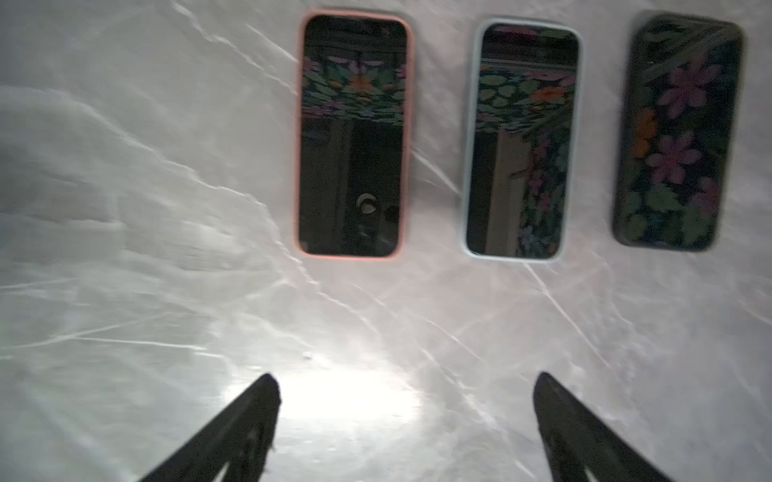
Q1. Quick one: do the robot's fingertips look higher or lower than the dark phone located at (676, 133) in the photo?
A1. lower

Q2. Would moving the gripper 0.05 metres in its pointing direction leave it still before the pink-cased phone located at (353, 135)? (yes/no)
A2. yes

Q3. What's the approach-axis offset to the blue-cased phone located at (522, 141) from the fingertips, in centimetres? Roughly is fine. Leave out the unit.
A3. 13

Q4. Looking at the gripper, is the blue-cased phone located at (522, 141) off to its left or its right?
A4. right

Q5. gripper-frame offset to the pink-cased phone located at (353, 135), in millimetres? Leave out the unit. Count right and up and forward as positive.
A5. [-30, 61, 127]

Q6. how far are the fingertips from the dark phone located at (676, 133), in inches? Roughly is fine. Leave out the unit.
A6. 9

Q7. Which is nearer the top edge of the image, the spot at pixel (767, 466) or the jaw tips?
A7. the jaw tips

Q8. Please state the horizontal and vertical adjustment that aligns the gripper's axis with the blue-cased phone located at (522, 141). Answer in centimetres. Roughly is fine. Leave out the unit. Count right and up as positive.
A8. [8, 6]

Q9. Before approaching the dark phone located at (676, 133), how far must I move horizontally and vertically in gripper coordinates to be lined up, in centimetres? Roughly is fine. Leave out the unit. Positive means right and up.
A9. [19, 6]

